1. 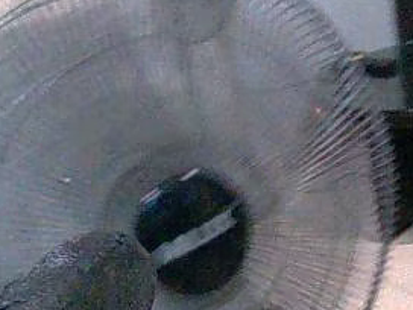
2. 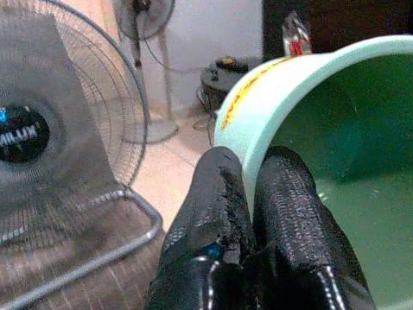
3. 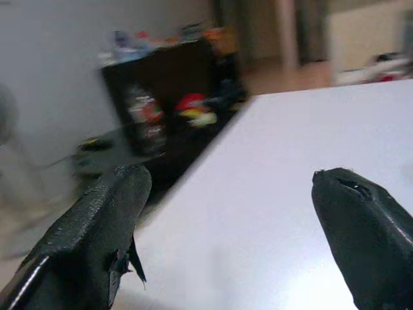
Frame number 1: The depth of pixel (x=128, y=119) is 42.8 cm.
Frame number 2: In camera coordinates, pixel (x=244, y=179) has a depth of 8.2 cm.
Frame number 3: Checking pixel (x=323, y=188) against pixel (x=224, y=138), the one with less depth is pixel (x=323, y=188).
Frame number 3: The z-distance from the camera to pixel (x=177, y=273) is 27.3 cm.
